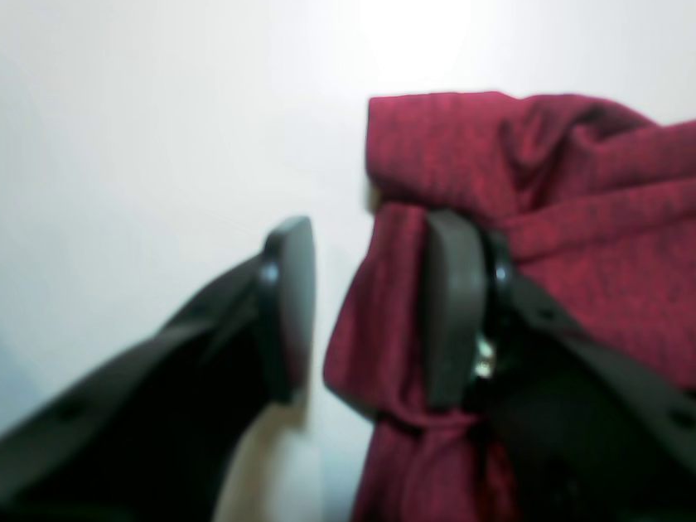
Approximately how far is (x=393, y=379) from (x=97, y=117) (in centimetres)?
11.2

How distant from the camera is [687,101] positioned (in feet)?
0.39

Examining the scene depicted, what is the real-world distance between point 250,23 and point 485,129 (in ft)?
0.24

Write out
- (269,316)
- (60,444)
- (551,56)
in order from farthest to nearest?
(551,56) → (269,316) → (60,444)

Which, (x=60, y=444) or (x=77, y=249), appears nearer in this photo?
(x=60, y=444)

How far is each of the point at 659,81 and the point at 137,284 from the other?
157 mm

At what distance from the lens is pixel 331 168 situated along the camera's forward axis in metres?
0.13

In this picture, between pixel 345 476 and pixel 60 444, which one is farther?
pixel 345 476

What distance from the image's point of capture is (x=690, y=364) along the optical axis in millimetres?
101

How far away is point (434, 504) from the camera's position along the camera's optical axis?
0.10 metres

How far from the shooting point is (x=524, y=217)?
0.11 metres

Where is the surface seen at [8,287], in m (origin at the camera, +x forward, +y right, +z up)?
(0.140, -0.102, -0.008)

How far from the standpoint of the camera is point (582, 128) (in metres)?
0.11

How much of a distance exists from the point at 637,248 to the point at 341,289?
3.02 inches

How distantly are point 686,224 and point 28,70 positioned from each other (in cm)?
18.5

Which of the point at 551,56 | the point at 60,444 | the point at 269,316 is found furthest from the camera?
the point at 551,56

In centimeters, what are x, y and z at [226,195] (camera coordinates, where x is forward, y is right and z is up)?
(13.1, -3.4, 1.9)

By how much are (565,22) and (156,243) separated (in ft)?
0.43

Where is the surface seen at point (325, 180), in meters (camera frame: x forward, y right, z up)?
(0.129, -0.006, 0.023)

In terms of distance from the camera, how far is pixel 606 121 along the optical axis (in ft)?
0.35

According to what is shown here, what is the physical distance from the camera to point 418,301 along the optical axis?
0.10 meters

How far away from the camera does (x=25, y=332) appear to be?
0.14m

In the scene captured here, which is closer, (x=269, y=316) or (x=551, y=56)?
(x=269, y=316)
